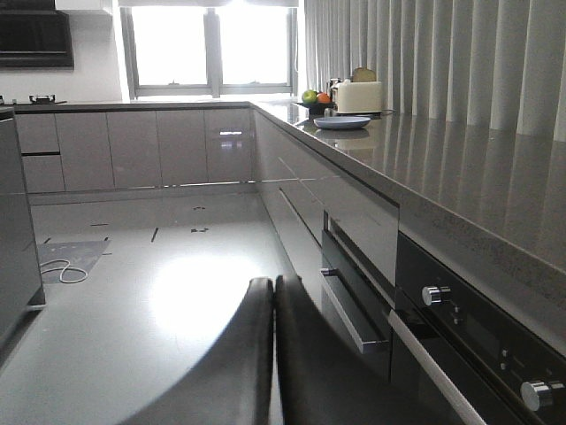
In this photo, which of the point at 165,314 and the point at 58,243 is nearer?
the point at 165,314

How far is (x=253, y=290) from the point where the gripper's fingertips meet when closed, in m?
0.016

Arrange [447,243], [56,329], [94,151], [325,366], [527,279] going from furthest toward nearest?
1. [94,151]
2. [56,329]
3. [447,243]
4. [527,279]
5. [325,366]

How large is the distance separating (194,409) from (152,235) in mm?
3103

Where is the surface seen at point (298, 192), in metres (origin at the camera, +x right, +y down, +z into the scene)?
(0.114, -0.004, 1.960)

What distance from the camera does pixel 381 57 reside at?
249.3cm

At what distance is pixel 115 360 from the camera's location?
168.8 cm

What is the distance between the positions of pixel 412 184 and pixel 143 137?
3.334m

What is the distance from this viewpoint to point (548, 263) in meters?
0.479

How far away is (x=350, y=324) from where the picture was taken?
3.912 ft

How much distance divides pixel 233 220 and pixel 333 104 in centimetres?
133.7

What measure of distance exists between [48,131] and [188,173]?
1193mm

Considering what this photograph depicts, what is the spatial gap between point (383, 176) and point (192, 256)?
6.368ft

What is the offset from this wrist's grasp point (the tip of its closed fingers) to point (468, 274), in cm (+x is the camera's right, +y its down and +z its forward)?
(28.8, 8.9, 53.1)

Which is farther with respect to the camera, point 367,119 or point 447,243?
point 367,119

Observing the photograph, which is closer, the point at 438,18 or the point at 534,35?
the point at 534,35

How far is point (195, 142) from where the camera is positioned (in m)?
3.912

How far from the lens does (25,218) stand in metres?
1.969

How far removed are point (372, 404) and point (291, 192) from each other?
6.883 ft

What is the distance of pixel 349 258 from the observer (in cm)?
125.1

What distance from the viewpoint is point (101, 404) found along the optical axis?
146.2 centimetres

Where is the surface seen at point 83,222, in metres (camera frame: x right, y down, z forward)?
(-1.430, 0.221, 3.327)

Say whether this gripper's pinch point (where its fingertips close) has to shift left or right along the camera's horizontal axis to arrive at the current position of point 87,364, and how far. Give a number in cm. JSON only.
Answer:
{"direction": "left", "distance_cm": 70.0}

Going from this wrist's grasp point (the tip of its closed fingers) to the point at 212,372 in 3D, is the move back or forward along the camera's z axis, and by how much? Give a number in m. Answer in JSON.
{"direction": "back", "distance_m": 0.047}

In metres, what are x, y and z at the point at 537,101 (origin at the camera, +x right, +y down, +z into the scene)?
(0.816, -0.285, 1.366)

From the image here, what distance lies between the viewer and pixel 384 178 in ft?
2.964

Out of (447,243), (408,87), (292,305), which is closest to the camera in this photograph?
(292,305)
